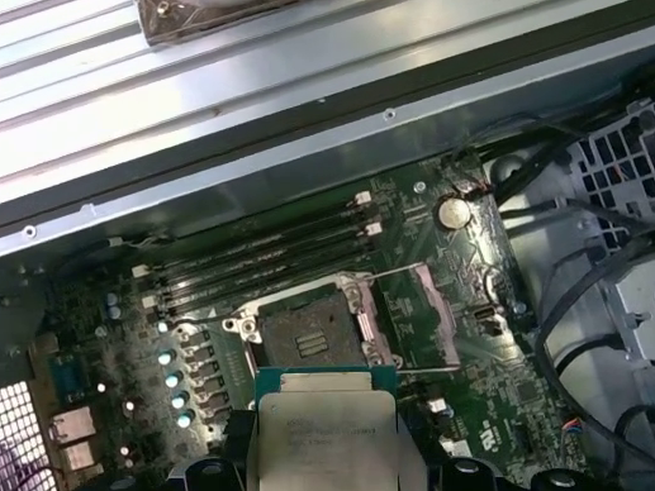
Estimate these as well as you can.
**Depth of pixel (x=591, y=427) from the viewer? (Unit: centimetres)**
It's roughly 31.7 cm from the lens.

**How far from the camera would you say the cpu cover at (x=414, y=322) is? (Unit: centimetres)**
It's roughly 32.8 cm from the lens.

**Is the separation between pixel (x=650, y=287) and the camera under 10 cm? Yes or no?**
No

**What's the length of the vector from pixel (x=583, y=206) to pixel (x=450, y=204)? (Unit: centimetres)**
I get 9.1 cm.

